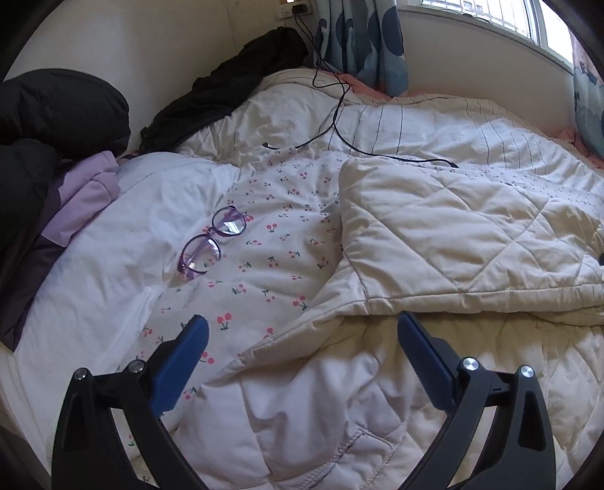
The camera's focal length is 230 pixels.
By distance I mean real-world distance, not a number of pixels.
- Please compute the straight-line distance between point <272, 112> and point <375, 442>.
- About 61 cm.
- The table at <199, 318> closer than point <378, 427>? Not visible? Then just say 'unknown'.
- unknown
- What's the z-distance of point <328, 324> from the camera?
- About 15 cm.
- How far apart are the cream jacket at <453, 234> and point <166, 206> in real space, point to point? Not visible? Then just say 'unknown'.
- About 35 cm.
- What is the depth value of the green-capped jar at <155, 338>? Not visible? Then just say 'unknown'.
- unknown
